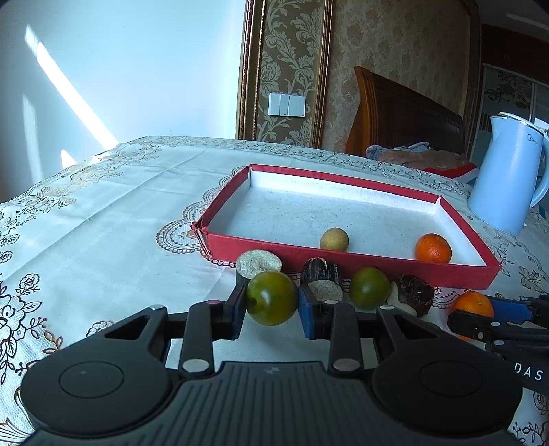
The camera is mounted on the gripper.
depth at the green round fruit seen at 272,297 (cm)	13.4
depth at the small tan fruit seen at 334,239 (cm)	24.0
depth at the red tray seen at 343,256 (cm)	20.3
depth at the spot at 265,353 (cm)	15.4
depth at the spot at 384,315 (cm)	8.6
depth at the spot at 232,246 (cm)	21.4
